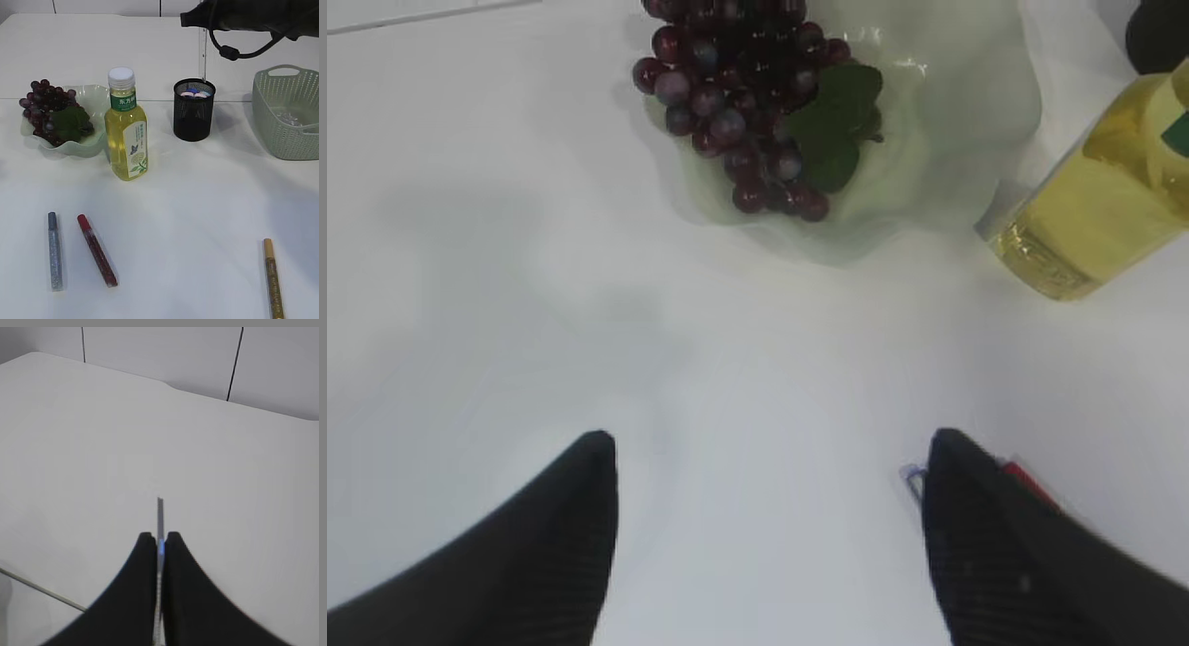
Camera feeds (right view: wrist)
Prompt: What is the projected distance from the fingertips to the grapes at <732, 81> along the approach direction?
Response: 28.2cm more.

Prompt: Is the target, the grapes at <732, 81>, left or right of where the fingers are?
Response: Hmm, left.

